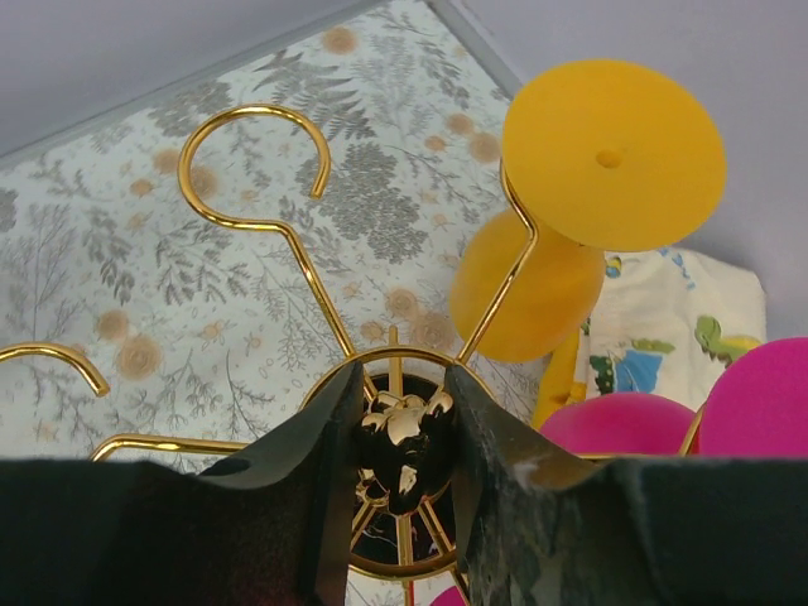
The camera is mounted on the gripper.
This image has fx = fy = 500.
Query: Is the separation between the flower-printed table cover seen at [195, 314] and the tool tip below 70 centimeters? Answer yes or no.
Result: yes
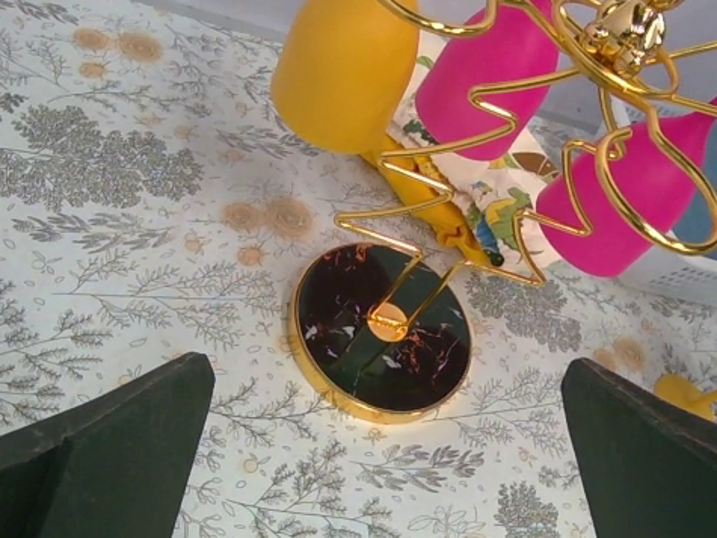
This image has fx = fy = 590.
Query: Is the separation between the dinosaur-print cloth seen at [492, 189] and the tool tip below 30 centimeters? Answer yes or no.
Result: no
